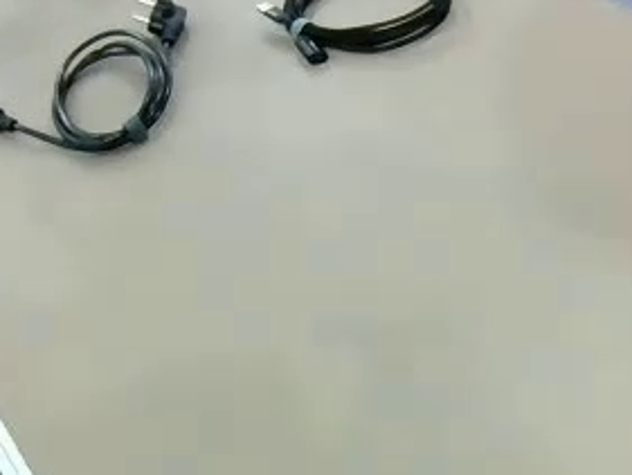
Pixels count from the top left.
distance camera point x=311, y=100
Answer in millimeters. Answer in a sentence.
Seen from the camera, point x=311, y=100 lies at a depth of 636 mm.

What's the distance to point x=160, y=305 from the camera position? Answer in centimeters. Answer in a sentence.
The distance from the camera to point x=160, y=305 is 51.9 cm.

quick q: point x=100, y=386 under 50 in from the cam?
Yes.

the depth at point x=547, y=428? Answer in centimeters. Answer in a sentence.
Point x=547, y=428 sits 41.2 cm from the camera.

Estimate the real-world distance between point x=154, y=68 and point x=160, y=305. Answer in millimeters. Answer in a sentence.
The distance of point x=154, y=68 from point x=160, y=305 is about 245 mm.

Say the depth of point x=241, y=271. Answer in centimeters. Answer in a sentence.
In camera coordinates, point x=241, y=271 has a depth of 52.7 cm.

